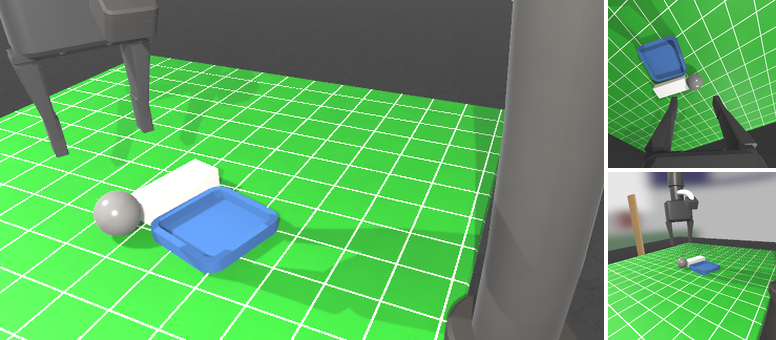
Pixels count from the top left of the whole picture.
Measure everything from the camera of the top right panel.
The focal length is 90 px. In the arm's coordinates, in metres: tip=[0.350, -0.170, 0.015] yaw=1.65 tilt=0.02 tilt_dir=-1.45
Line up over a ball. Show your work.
Ball: at (694, 81)
Spot straight below the gripper: (694, 83)
Offset right in the image: about 0.002 m
Offset up in the image: about 0.003 m
Image right, in the arm's axes = (cos(yaw), sin(yaw)) = (cos(1.65), sin(1.65)) = (-0.079, 0.997)
Image up, in the arm's axes = (-sin(yaw), cos(yaw)) = (-0.997, -0.079)
Move = offset right * image right + offset up * image up = 0.002 * (-0.079, 0.997) + 0.003 * (-0.997, -0.079) = (-0.003, 0.002) m
Goal = tip + move = (0.350, -0.170) + (-0.003, 0.002) = (0.347, -0.168) m
Length of the move = sqrt((-0.003)^2 + 0.002^2) = 0.004 m
Lined up before the move (within 0.02 m)? 0.004 < 0.02, so yes
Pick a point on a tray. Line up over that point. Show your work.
Tray: at (663, 59)
Spot straight below the gripper: (694, 83)
Offset right in the image: about -0.075 m
Offset up in the image: about 0.048 m
Image right, in the arm's axes = (cos(yaw), sin(yaw)) = (cos(1.65), sin(1.65)) = (-0.079, 0.997)
Image up, in the arm's axes = (-sin(yaw), cos(yaw)) = (-0.997, -0.079)
Move = offset right * image right + offset up * image up = -0.075 * (-0.079, 0.997) + 0.048 * (-0.997, -0.079) = (-0.042, -0.079) m
Goal = tip + move = (0.350, -0.170) + (-0.042, -0.079) = (0.308, -0.249) m
Length of the move = sqrt((-0.042)^2 + (-0.079)^2) = 0.089 m
Lined up before the move (within 0.02 m)? 0.089 >= 0.02, so no
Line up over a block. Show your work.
Block: at (671, 87)
Spot straight below the gripper: (694, 83)
Offset right in the image: about -0.060 m
Offset up in the image: about -0.021 m
Image right, in the arm's axes = (cos(yaw), sin(yaw)) = (cos(1.65), sin(1.65)) = (-0.079, 0.997)
Image up, in the arm's axes = (-sin(yaw), cos(yaw)) = (-0.997, -0.079)
Move = offset right * image right + offset up * image up = -0.060 * (-0.079, 0.997) + (-0.021) * (-0.997, -0.079) = (0.026, -0.058) m
Goal = tip + move = (0.350, -0.170) + (0.026, -0.058) = (0.376, -0.228) m
Length of the move = sqrt(0.026^2 + (-0.058)^2) = 0.064 m
Lined up before the move (within 0.02 m)? 0.064 >= 0.02, so no
